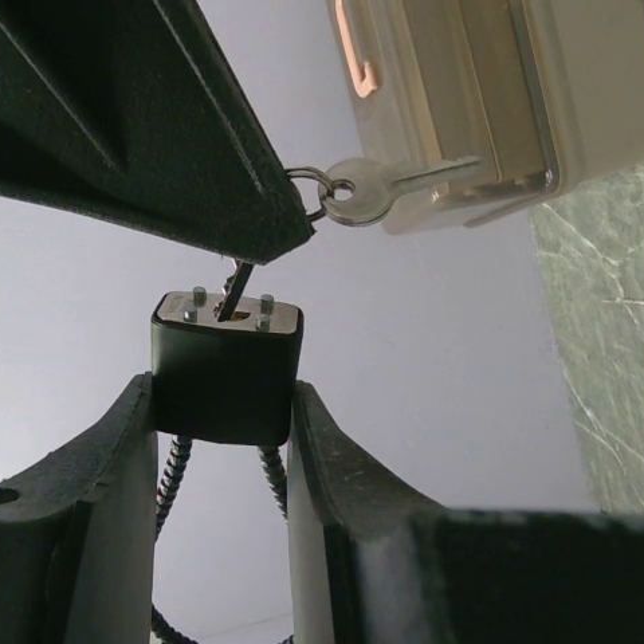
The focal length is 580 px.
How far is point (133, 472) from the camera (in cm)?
10.1
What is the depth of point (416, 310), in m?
0.763
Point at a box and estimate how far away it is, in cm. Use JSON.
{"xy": [495, 94], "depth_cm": 47.3}
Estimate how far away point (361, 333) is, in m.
0.763
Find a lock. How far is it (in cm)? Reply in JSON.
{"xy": [227, 373], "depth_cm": 12.8}
